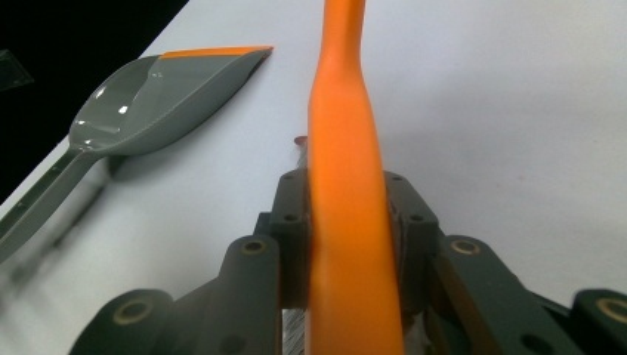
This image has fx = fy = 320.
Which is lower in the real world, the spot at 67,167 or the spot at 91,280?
The spot at 91,280
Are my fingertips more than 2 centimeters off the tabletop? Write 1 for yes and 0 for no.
1
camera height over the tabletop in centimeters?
12.7 centimeters
